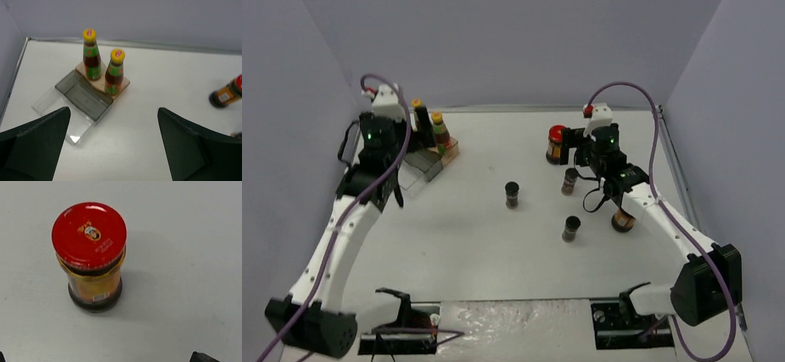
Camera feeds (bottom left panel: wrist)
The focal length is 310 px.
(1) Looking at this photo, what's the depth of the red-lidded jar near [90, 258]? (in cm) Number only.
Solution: 25.8
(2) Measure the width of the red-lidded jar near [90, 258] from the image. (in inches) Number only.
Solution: 2.4
